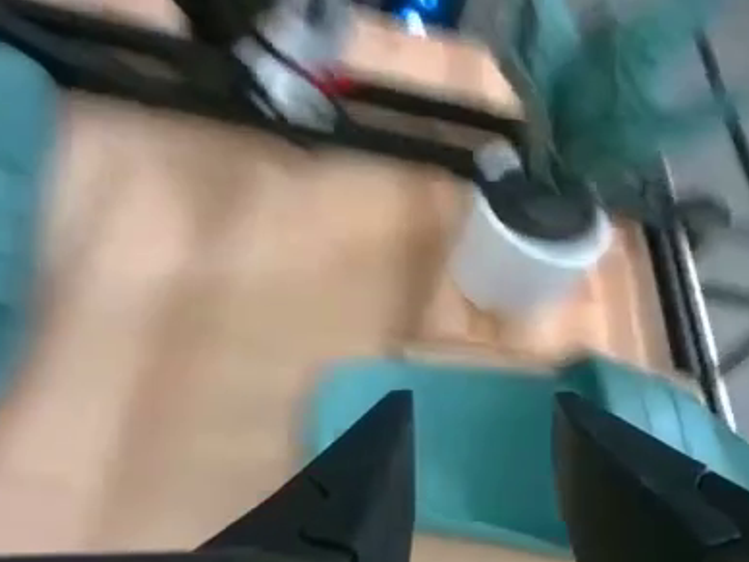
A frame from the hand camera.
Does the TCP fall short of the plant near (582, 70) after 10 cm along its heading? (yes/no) yes
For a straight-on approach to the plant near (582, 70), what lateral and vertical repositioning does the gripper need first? right 6.0 cm / up 5.6 cm
